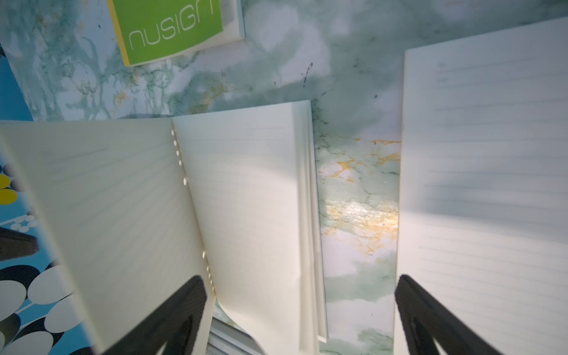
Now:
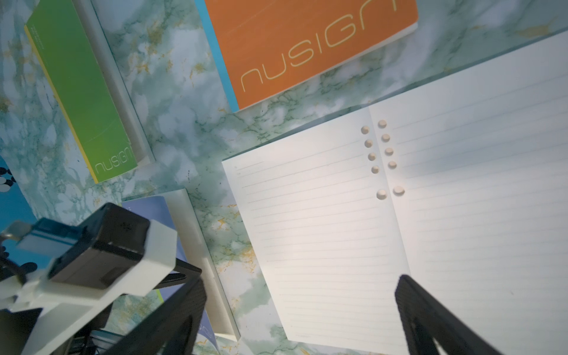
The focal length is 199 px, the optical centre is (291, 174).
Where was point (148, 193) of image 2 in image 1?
[212, 97]
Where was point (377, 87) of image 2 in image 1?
out of view
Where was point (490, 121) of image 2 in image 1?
out of view
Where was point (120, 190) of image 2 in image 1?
[163, 85]
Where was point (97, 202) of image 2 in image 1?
[119, 99]
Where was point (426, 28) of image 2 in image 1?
out of view
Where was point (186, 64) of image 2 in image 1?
out of view
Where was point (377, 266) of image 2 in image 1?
out of view
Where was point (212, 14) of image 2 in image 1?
out of view
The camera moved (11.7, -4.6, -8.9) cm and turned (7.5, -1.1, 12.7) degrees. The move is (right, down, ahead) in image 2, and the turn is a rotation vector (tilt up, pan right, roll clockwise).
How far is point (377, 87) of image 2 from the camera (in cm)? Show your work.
Match in image 1: out of view, so can't triangulate
Estimated depth: about 13.8 cm
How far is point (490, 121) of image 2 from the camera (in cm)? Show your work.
Match in image 1: out of view, so can't triangulate
Estimated depth: about 12.0 cm
